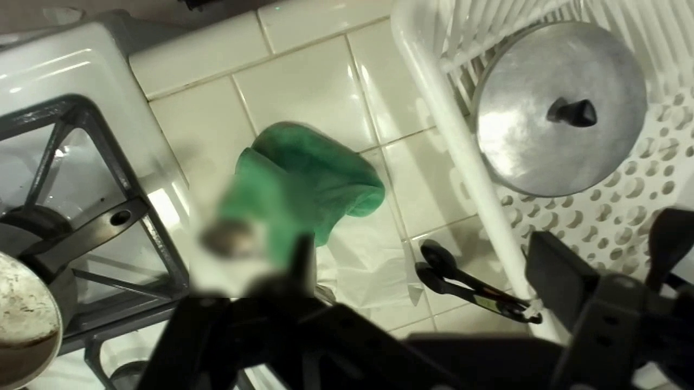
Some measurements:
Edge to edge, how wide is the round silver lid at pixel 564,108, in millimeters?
150 millimeters
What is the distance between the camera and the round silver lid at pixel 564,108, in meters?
0.343 meters
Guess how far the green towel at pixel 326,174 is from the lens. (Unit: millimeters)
404 millimeters
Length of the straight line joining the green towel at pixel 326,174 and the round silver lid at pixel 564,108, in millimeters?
224 millimeters
